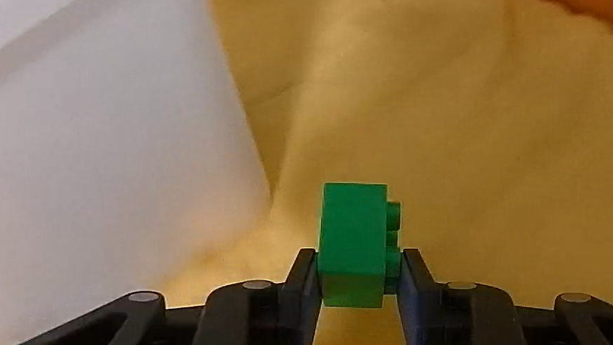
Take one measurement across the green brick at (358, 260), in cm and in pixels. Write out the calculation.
Physical size ≈ 3.7 cm
Edges: (358, 183), (358, 308)
Size in pixels = 308 − 183 = 125 px
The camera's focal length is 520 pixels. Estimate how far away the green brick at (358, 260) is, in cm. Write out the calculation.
Distance = focal length × physical size / size in pixels = 520 × 3.7 / 125 = 15.4 cm
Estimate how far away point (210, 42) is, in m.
0.157
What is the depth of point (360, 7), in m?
0.295
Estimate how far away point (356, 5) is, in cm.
29.6
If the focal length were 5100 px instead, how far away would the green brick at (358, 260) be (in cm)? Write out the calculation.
Distance = focal length × physical size / size in pixels = 5100 × 3.7 / 125 = 151.0 cm
